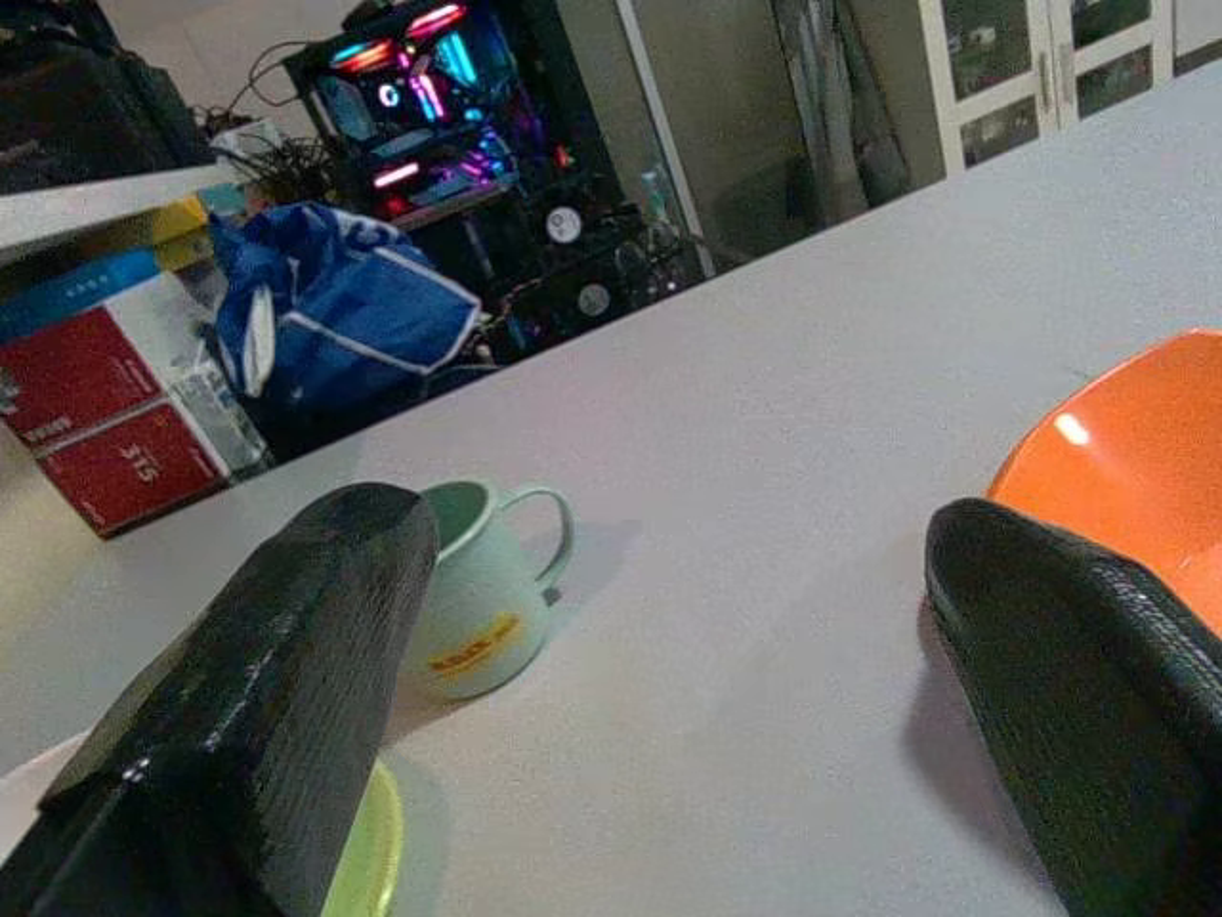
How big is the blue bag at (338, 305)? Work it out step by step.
Actual size ≈ 27.0 cm
Endpoints: (217, 310), (479, 300)
Size in the image = √((479 − 217)² + (310 − 300)²) = 262 px
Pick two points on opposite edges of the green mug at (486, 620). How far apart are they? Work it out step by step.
Actual size ≈ 9.1 cm
Endpoints: (478, 694), (500, 497)
Size in the image = √((500 − 478)² + (694 − 497)²) = 198 px
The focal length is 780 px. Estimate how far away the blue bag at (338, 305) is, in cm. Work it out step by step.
Distance from the camera = focal length × actual size / size in the image = 780 × 27.0 / 262 = 80.4 cm
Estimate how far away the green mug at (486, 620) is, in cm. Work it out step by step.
Distance from the camera = focal length × actual size / size in the image = 780 × 9.1 / 198 = 35.8 cm
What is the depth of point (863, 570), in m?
0.334
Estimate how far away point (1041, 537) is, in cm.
7.8
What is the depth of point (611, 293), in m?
1.074
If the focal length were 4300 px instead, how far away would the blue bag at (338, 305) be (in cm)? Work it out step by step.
Distance from the camera = focal length × actual size / size in the image = 4300 × 27.0 / 262 = 443.1 cm
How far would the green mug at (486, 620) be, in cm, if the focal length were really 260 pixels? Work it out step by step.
Distance from the camera = focal length × actual size / size in the image = 260 × 9.1 / 198 = 11.9 cm
